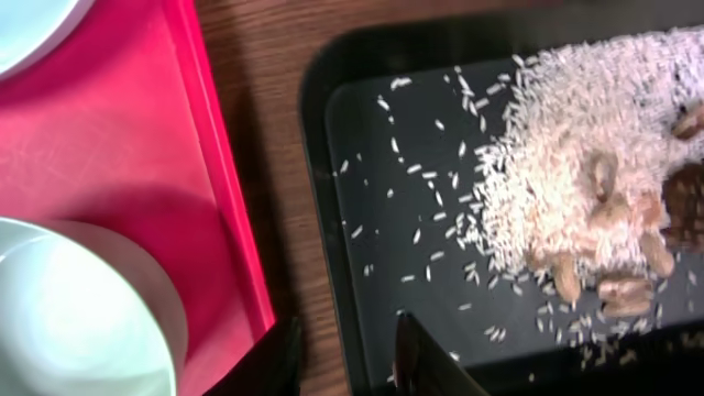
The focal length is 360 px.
Input: Current distance from fingertips to the mint-green round bowl at (78, 319)? (in mm)
Output: 141 mm
Input: How much do I need to move up or down, in my own frame, to center the gripper on the red plastic serving tray at (133, 165)? (in mm)
Output: up by 19 mm
Input: After going 100 mm forward, am I still short of the flat black rectangular tray at (380, 237)?
Output: no
